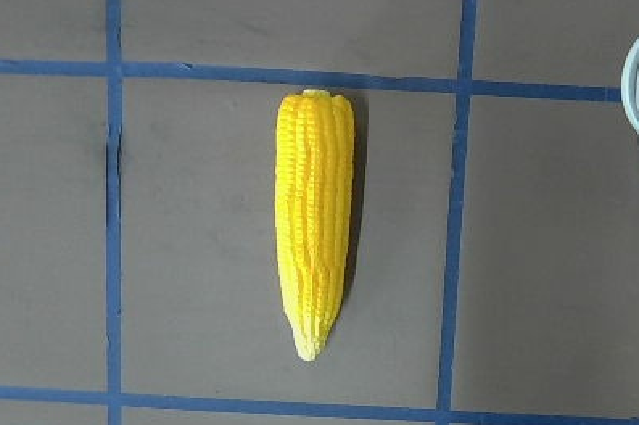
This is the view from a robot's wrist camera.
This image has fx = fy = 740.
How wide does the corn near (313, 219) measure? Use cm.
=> 4.7 centimeters
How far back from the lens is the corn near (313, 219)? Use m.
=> 0.480 meters
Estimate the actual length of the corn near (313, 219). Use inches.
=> 7.2 inches
